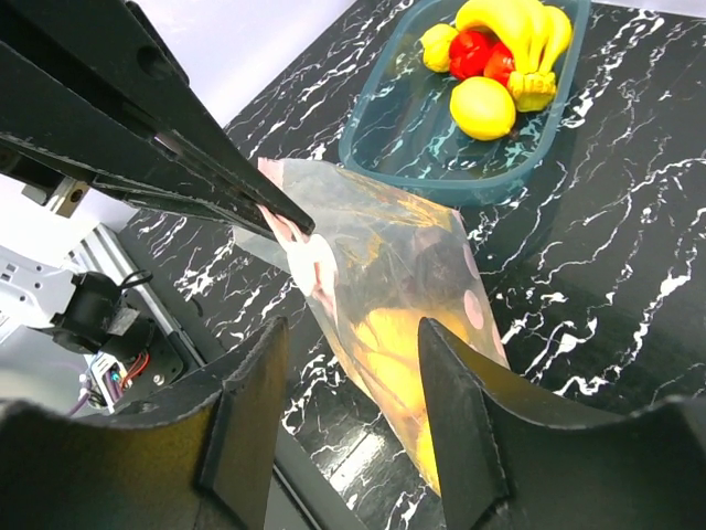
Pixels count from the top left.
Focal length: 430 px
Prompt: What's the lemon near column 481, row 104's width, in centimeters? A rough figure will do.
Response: 7 centimeters

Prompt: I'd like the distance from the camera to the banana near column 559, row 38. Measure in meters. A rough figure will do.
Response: 0.50 meters

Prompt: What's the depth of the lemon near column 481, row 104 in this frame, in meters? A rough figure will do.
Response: 0.50 meters

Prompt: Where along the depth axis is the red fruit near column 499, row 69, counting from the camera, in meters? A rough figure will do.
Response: 0.53 meters

